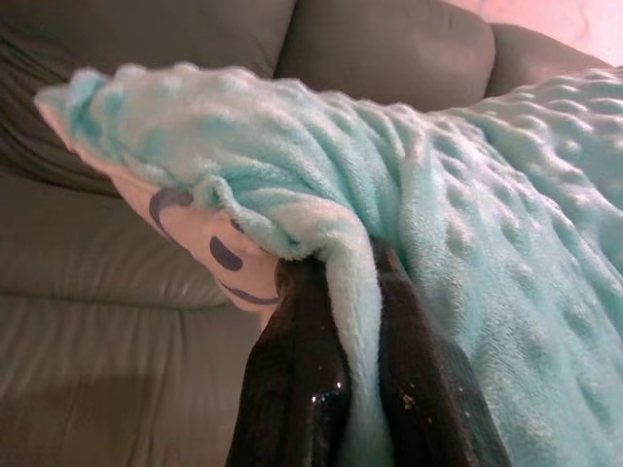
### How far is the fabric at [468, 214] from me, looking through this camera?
117 mm

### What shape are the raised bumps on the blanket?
Small rounded dots.

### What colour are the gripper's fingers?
The gripper's fingers are black.

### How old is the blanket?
Can't tell from the photo.

